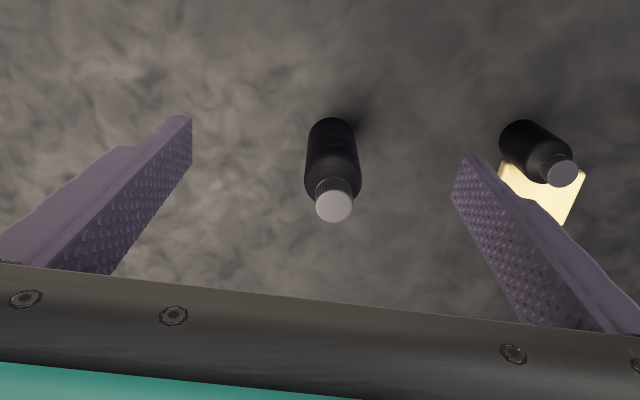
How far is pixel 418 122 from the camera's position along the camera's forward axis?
39.9 centimetres

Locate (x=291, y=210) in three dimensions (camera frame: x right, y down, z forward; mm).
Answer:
(-30, 11, 443)

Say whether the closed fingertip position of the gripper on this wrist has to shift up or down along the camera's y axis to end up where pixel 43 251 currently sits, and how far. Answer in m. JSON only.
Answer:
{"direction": "down", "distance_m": 0.032}

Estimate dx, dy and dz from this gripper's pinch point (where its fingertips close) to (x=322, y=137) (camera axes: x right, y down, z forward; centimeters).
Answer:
(-0.1, -3.1, 14.0)

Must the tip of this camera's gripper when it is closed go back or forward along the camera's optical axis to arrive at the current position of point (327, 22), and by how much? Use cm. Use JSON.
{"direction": "forward", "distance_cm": 15.4}

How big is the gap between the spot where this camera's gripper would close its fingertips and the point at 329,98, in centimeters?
19.7

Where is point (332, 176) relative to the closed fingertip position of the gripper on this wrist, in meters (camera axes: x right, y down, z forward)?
(0.006, 0.004, 0.088)

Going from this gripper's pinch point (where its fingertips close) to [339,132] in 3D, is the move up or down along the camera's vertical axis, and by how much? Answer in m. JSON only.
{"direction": "up", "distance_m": 0.036}

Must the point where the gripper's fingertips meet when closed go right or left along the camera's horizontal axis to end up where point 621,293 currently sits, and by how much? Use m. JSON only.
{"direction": "right", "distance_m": 0.078}

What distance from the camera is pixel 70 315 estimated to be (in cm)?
6.8

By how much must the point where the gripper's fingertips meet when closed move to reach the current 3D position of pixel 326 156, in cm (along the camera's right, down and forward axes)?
(0.2, -1.1, 10.1)

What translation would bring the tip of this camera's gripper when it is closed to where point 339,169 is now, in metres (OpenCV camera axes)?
(0.011, -0.002, 0.097)

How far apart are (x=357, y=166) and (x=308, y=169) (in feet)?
0.118

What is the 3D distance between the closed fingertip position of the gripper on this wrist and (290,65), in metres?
0.199

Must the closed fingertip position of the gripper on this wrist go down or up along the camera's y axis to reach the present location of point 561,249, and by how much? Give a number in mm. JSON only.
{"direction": "down", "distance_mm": 35}

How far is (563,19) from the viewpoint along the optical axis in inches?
14.10

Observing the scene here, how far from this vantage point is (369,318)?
7.7 centimetres

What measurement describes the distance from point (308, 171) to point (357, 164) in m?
0.037

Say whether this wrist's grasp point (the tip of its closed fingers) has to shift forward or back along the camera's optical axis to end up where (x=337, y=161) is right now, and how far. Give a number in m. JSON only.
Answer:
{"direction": "forward", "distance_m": 0.099}

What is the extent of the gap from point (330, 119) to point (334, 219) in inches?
5.22
